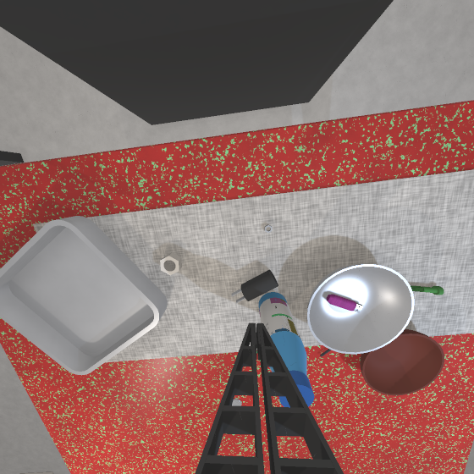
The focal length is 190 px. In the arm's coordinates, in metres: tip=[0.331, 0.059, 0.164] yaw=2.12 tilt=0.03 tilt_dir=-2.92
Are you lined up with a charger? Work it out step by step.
Charger: pixel (257, 286)
Spot straight below the gripper: (249, 262)
Error right in the picture ≈ 0.011 m
Error up in the picture ≈ -0.024 m
Picture right, in the arm's axes = (cos(yaw), sin(yaw)) = (cos(2.12), sin(2.12)) = (-0.522, 0.853)
Picture up, in the arm's axes = (-sin(yaw), cos(yaw)) = (-0.853, -0.522)
Move = error right × picture right + error up × picture up = 0.011 × (-0.522, 0.853) + (-0.024) × (-0.853, -0.522) = (0.015, 0.022) m
Target = tip + move = (0.331, 0.059) + (0.015, 0.022) = (0.346, 0.081) m
Length of the move = √(0.015² + 0.022²) = 0.027 m
Lined up (within 0.02 m)? 0.027 ≥ 0.02, so no
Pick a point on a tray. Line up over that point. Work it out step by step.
Tray: pixel (78, 294)
Spot straight below the gripper: (249, 262)
Error right in the picture ≈ -0.261 m
Error up in the picture ≈ -0.053 m
Picture right, in the arm's axes = (cos(yaw), sin(yaw)) = (cos(2.12), sin(2.12)) = (-0.522, 0.853)
Picture up, in the arm's axes = (-sin(yaw), cos(yaw)) = (-0.853, -0.522)
Move = error right × picture right + error up × picture up = -0.261 × (-0.522, 0.853) + (-0.053) × (-0.853, -0.522) = (0.181, -0.195) m
Target = tip + move = (0.331, 0.059) + (0.181, -0.195) = (0.512, -0.136) m
Length of the move = √(0.181² + (-0.195)²) = 0.266 m
Already lined up (within 0.02 m)? 0.266 ≥ 0.02, so no
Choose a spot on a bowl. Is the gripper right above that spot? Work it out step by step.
Bowl: pixel (376, 312)
Spot straight below the gripper: (249, 262)
Error right in the picture ≈ 0.185 m
Error up in the picture ≈ -0.072 m
Picture right, in the arm's axes = (cos(yaw), sin(yaw)) = (cos(2.12), sin(2.12)) = (-0.522, 0.853)
Picture up, in the arm's axes = (-sin(yaw), cos(yaw)) = (-0.853, -0.522)
Move = error right × picture right + error up × picture up = 0.185 × (-0.522, 0.853) + (-0.072) × (-0.853, -0.522) = (-0.035, 0.195) m
Target = tip + move = (0.331, 0.059) + (-0.035, 0.195) = (0.296, 0.254) m
Length of the move = √((-0.035)² + 0.195²) = 0.198 m
Lined up (within 0.02 m)? 0.198 ≥ 0.02, so no
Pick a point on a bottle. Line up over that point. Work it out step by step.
Bottle: pixel (286, 341)
Spot straight below the gripper: (249, 262)
Error right in the picture ≈ 0.035 m
Error up in the picture ≈ -0.047 m
Picture right, in the arm's axes = (cos(yaw), sin(yaw)) = (cos(2.12), sin(2.12)) = (-0.522, 0.853)
Picture up, in the arm's axes = (-sin(yaw), cos(yaw)) = (-0.853, -0.522)
Move = error right × picture right + error up × picture up = 0.035 × (-0.522, 0.853) + (-0.047) × (-0.853, -0.522) = (0.022, 0.054) m
Target = tip + move = (0.331, 0.059) + (0.022, 0.054) = (0.353, 0.113) m
Length of the move = √(0.022² + 0.054²) = 0.058 m
Already lined up (within 0.02 m)? 0.058 ≥ 0.02, so no
